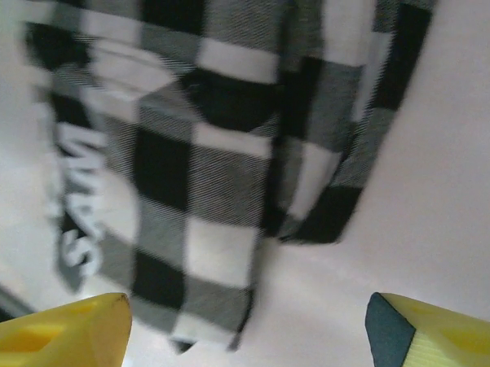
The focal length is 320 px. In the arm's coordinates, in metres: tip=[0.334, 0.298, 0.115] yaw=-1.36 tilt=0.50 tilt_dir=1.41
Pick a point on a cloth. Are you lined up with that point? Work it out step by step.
Cloth: pixel (244, 114)
Going straight down, the gripper lands at: (320, 221)
Error right in the image ~ -0.033 m
Error up in the image ~ 0.053 m
Image right, in the arm's axes = (cos(yaw), sin(yaw)) = (cos(-1.36), sin(-1.36)) = (0.209, -0.978)
Image up, in the arm's axes = (-sin(yaw), cos(yaw)) = (0.978, 0.209)
Move = error right * image right + error up * image up = -0.033 * (0.209, -0.978) + 0.053 * (0.978, 0.209) = (0.045, 0.043) m
Goal = tip + move = (0.334, 0.298) + (0.045, 0.043) = (0.379, 0.341) m
Length of the move = sqrt(0.045**2 + 0.043**2) = 0.062 m
Lined up (within 0.02 m)? 0.062 >= 0.02, so no
